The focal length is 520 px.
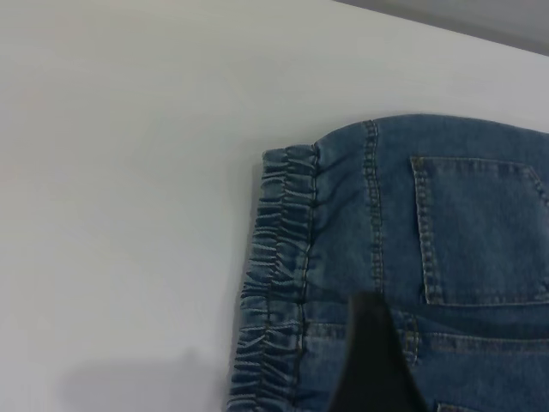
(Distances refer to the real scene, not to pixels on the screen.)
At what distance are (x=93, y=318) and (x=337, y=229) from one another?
17.5 cm

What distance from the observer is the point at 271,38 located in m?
0.45

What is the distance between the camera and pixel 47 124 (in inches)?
14.93

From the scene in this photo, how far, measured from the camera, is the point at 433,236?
0.40 meters

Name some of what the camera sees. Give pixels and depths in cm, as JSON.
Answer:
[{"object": "waistband", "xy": [275, 300], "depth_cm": 34.8}]

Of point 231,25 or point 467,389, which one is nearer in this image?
point 467,389

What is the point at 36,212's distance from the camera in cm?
35.5

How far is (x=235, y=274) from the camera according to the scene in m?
0.37

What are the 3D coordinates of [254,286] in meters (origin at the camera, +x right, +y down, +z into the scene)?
(-0.018, 0.050, 0.353)

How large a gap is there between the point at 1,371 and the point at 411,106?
0.37 metres

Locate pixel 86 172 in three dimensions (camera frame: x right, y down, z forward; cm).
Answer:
(-13.7, -2.8, 37.2)

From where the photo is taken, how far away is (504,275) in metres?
0.41

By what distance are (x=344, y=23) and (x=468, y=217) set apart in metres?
0.21

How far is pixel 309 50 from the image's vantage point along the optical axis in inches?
18.06

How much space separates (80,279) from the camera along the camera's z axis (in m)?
0.34

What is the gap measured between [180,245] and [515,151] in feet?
0.96

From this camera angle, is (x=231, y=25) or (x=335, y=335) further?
(x=231, y=25)
